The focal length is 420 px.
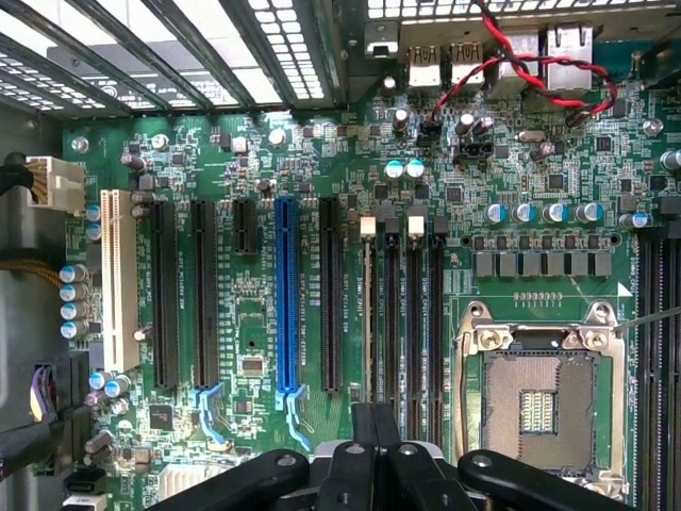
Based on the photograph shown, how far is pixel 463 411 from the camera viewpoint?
7.68 inches

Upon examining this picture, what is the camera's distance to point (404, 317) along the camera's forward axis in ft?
0.646

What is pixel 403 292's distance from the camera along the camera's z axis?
0.197 metres

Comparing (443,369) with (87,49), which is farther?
(443,369)

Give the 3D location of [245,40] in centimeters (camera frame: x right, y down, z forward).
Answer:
(-3.0, -7.0, 13.2)

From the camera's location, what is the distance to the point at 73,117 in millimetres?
206

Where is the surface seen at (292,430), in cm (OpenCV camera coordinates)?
(-2.2, 7.8, 19.3)

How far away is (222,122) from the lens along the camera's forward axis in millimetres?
203

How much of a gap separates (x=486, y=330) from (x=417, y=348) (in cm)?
3.3

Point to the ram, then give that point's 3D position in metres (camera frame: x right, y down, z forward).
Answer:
[367, 309], at (0.013, 0.022, 0.189)

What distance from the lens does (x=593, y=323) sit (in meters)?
0.189

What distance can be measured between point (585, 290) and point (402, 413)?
0.334 feet

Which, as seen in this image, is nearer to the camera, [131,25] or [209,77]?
[131,25]

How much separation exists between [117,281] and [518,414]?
0.646 feet

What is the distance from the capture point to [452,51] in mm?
177

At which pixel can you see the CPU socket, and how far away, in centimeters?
(537, 400), 19.3 centimeters

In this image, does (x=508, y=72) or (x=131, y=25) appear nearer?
(x=131, y=25)

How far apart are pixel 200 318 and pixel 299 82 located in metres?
0.117

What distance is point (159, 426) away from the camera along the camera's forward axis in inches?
8.21
